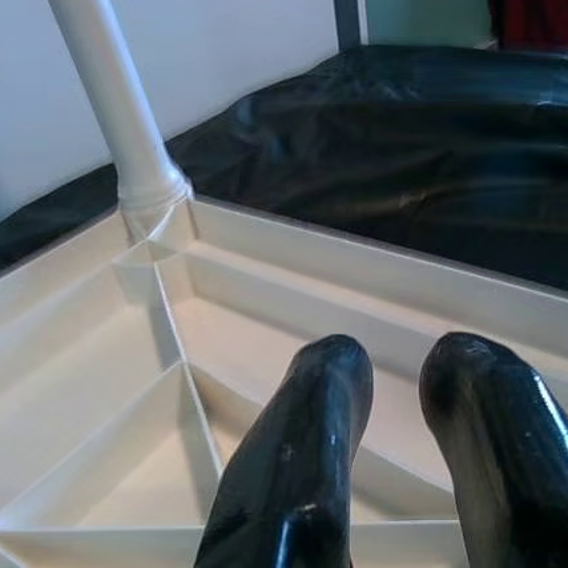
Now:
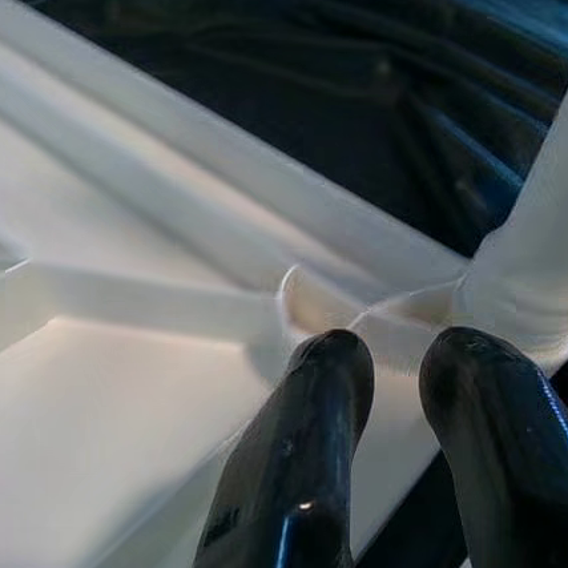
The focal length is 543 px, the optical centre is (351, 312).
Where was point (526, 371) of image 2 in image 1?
on the gripper
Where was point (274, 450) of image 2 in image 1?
on the gripper
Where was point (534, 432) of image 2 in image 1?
on the gripper
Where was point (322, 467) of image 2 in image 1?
on the gripper
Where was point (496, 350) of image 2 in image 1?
on the gripper
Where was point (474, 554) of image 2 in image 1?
on the gripper
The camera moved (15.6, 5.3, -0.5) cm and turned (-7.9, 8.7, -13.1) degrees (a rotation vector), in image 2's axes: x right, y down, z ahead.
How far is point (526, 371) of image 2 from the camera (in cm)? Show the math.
Match in image 1: it moves with the camera, so can't triangulate
Depth by eye ≈ 7.6 cm
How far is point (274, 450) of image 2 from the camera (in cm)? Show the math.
Match in image 1: it moves with the camera, so can't triangulate
Depth by eye ≈ 6.4 cm
